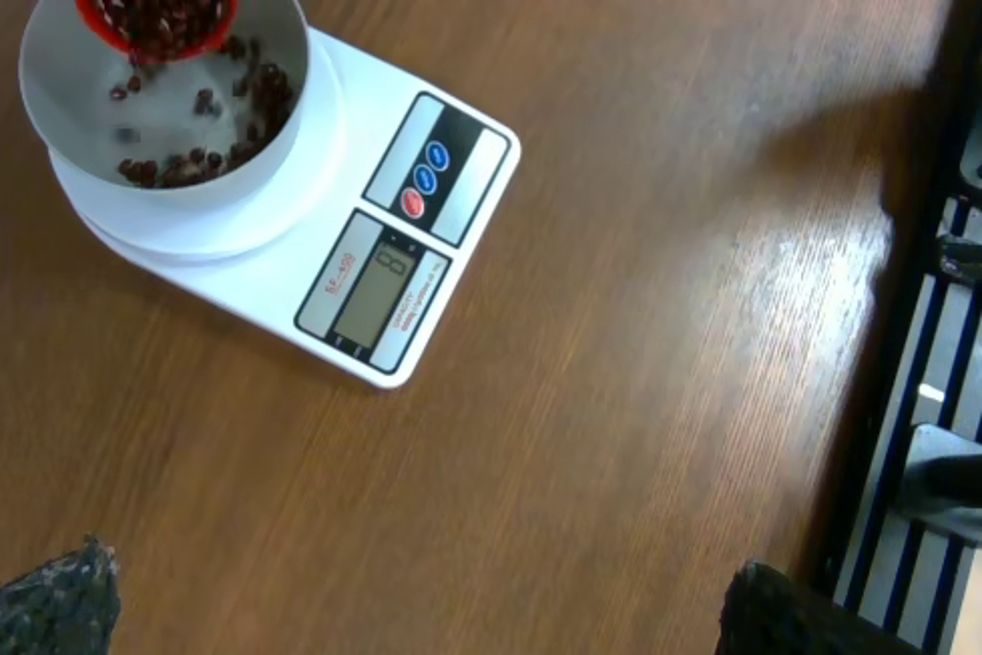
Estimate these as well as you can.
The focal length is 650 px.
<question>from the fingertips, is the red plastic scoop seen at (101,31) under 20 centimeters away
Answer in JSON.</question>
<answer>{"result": false}</answer>
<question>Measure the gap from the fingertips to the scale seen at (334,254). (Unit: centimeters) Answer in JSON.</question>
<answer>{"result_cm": 25}</answer>
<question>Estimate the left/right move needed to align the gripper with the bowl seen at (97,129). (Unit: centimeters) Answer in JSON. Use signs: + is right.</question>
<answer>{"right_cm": -16}</answer>
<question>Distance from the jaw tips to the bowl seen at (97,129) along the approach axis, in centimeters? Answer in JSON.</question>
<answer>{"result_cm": 25}</answer>
